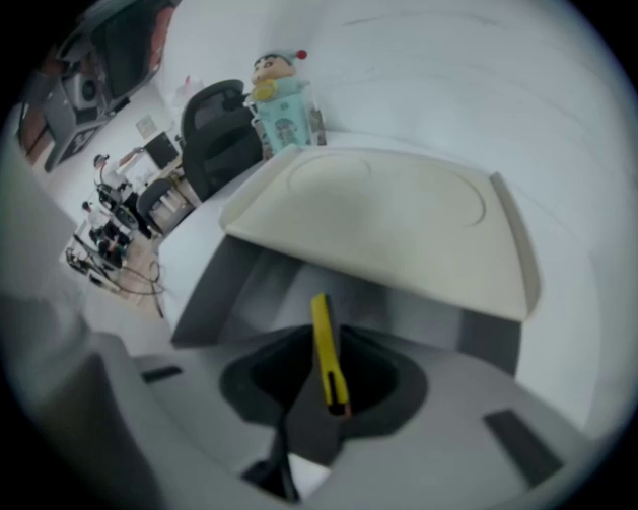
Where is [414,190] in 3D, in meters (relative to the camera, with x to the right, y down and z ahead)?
(0.081, -0.055, 0.111)

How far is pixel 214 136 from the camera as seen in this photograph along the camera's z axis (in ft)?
0.76

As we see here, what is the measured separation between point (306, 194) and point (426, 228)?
9.7 cm

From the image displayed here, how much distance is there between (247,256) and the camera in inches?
6.19

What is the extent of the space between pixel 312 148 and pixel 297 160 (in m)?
0.03

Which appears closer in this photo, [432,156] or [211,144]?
[211,144]

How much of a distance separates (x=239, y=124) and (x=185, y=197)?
130.9 cm

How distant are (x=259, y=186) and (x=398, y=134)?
17.41 inches

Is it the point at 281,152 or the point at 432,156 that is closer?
the point at 281,152

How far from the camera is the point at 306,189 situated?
5.05 inches

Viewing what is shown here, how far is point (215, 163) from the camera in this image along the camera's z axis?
28.1 cm

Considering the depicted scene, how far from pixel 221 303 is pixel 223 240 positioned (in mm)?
66

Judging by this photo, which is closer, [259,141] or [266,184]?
[266,184]

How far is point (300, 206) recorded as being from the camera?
11.7 centimetres

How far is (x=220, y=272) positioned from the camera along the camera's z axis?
0.13 meters

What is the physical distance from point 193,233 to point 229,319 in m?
0.22

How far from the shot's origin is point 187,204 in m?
1.06

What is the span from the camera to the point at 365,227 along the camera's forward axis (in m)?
0.10

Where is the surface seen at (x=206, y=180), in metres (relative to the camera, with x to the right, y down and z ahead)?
(-0.261, -0.169, 0.286)

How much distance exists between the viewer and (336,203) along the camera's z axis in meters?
0.11

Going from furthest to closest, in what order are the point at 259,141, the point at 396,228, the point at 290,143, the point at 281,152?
the point at 259,141, the point at 290,143, the point at 281,152, the point at 396,228

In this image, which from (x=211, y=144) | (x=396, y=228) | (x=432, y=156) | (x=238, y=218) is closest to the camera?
(x=396, y=228)

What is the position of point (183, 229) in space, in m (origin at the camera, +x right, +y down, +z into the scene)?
(-0.304, -0.055, 0.274)
